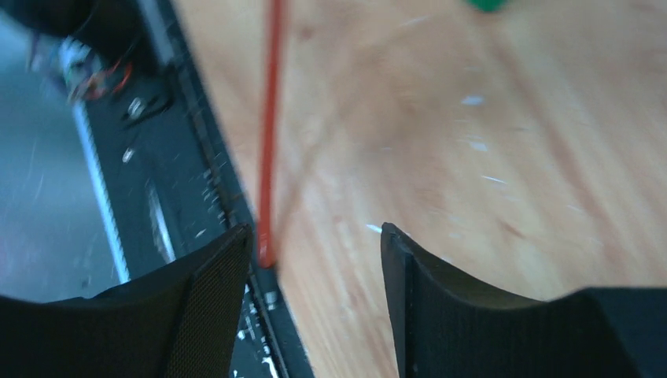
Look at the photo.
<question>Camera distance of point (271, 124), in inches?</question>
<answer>~13.1 inches</answer>
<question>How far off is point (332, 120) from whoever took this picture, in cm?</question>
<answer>~31.9 centimetres</answer>
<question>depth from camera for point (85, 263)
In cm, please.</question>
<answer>~35.6 centimetres</answer>
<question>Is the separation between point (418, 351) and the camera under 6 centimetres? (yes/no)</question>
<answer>No</answer>
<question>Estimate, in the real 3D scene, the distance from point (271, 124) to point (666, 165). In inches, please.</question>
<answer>~12.9 inches</answer>
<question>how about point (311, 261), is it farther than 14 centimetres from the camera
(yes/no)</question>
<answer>Yes</answer>
